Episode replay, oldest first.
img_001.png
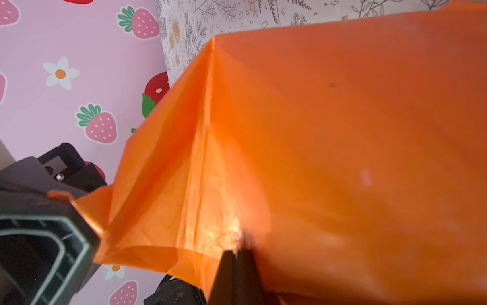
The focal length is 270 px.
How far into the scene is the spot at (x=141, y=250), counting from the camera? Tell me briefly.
Maybe 9.8 centimeters.
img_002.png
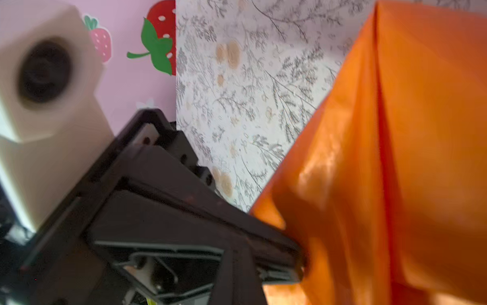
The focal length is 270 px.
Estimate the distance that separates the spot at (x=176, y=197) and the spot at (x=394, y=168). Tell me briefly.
Just about 8.0 centimeters.
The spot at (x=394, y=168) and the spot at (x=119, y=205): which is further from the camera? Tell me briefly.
The spot at (x=119, y=205) is farther.
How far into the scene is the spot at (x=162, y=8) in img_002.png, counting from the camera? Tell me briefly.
57.4 centimeters, roughly.
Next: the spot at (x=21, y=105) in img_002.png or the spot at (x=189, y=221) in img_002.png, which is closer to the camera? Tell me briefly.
The spot at (x=21, y=105) in img_002.png is closest.
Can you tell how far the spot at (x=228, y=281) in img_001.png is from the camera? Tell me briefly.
About 8.3 centimeters.
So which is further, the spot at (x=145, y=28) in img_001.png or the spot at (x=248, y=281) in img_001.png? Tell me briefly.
the spot at (x=145, y=28) in img_001.png
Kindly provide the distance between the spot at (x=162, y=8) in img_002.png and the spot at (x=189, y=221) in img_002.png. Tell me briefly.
Somewhere around 59.4 centimeters.
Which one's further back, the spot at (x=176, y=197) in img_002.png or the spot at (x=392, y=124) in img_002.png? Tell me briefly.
I think the spot at (x=176, y=197) in img_002.png.
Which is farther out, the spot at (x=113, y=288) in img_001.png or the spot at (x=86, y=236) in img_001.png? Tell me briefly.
The spot at (x=113, y=288) in img_001.png, by depth.
